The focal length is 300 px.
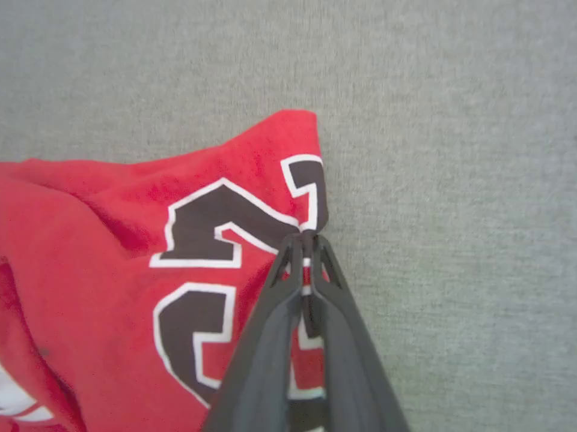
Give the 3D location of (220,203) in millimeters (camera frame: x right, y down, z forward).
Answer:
(-28, -5, 123)

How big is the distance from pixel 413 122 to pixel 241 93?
88 mm

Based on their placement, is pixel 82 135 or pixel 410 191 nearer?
pixel 410 191

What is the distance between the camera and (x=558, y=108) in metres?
0.126

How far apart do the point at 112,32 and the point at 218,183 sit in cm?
15.0

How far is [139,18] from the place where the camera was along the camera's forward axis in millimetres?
188

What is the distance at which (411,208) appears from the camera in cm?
12.8

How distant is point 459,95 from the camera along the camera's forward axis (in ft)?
0.441

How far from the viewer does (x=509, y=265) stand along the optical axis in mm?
117

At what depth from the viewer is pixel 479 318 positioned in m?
0.115

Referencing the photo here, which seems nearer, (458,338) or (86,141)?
(458,338)

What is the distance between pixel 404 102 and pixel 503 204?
6.3cm

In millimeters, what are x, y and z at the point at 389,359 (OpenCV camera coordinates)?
(41, 59, 120)

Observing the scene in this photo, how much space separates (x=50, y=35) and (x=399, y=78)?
239mm

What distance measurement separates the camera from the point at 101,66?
0.604 feet

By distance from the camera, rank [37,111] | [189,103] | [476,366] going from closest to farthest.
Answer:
[476,366], [189,103], [37,111]

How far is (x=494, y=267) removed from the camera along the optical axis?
0.386ft

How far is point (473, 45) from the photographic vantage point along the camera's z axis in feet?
0.455

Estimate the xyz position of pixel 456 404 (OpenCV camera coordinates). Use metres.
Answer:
(0.066, 0.074, 0.113)

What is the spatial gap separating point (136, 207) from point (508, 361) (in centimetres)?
16.6

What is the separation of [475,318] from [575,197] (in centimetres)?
6.7

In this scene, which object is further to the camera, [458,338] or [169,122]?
[169,122]

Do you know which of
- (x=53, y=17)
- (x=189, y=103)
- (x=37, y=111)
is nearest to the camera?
(x=189, y=103)
